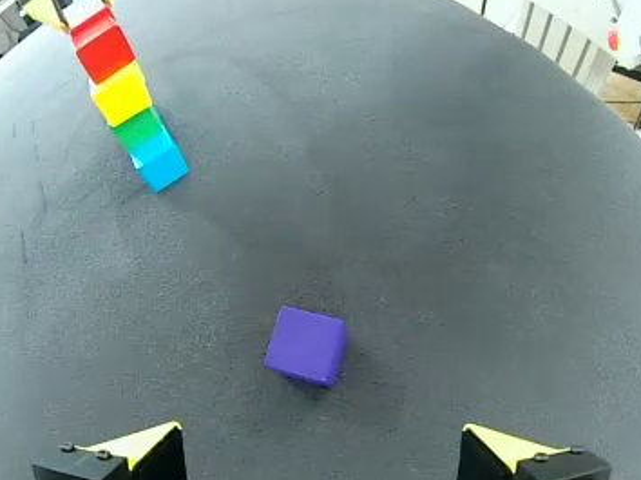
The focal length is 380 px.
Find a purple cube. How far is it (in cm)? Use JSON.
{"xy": [308, 341], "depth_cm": 17.3}
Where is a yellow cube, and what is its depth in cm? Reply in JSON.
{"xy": [118, 96], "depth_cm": 18.5}
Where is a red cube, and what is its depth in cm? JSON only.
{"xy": [98, 38], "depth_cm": 15.5}
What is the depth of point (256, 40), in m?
0.310
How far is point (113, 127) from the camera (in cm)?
20.2
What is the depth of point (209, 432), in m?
0.192
